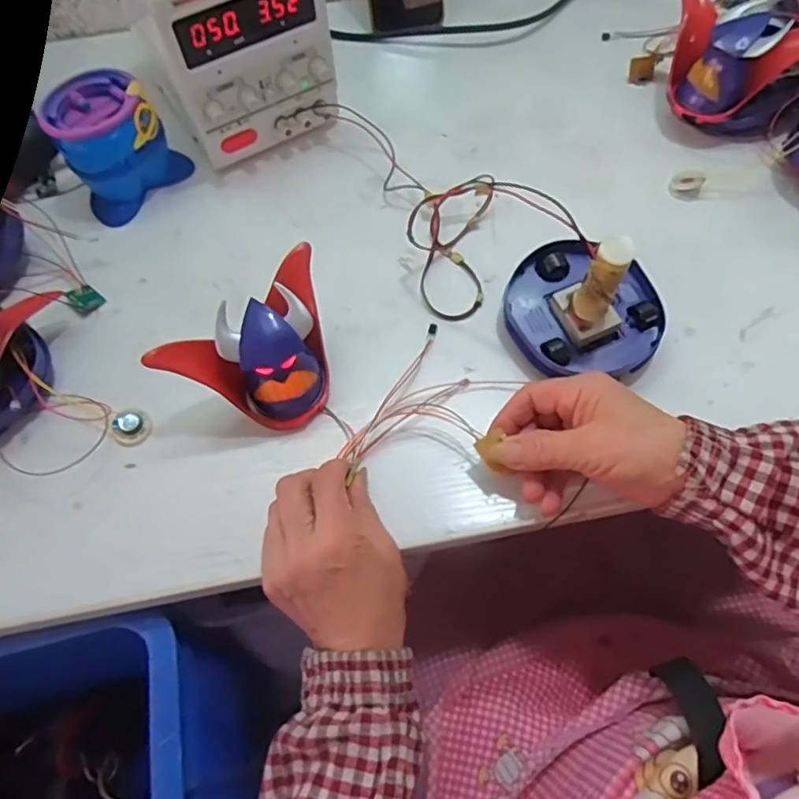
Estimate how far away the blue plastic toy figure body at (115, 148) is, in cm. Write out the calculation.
Edge pixels: (53, 88), (138, 211)
Real size ~ 12.5 cm
Size in pixels = sqrt((138 - 53)**2 + (211 - 88)**2) = 150 px
Focal length ~ 590 px
Distance from the camera = focal length * real size / size in pixels = 590 * 12.5 / 150 = 49.2 cm
